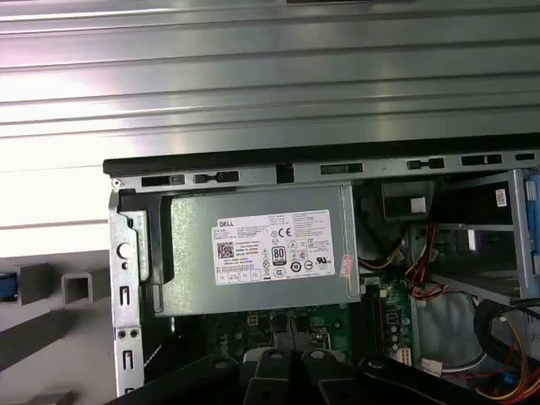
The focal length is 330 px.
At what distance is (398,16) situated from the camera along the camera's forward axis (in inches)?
15.18

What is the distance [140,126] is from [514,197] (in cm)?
35.5

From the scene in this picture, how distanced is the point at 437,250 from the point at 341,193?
0.203m

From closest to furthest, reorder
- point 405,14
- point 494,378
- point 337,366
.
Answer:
1. point 337,366
2. point 494,378
3. point 405,14

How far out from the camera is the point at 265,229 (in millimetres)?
216

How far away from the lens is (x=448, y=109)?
0.382 m

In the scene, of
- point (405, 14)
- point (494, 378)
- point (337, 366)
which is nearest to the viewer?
point (337, 366)

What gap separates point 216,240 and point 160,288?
46 millimetres

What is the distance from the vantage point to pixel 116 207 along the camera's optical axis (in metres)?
0.200

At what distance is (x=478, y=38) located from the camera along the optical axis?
0.387m

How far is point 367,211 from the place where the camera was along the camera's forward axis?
368 mm

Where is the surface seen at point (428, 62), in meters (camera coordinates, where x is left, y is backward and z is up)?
(-0.184, -0.384, 0.168)

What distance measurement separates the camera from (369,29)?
0.384 metres

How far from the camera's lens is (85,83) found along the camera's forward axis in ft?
1.234

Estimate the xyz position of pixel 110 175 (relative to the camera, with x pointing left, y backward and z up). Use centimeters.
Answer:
(9.8, -20.4, 1.9)

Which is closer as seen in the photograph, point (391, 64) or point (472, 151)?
point (472, 151)

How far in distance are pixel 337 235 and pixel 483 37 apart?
0.346 meters

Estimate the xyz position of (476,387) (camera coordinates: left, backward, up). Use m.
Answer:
(-0.223, -0.357, -0.196)

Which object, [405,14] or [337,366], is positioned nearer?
[337,366]

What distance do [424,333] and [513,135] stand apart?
24.1 cm

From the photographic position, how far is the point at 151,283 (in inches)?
8.03

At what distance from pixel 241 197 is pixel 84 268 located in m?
0.247

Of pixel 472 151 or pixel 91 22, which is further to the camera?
pixel 91 22
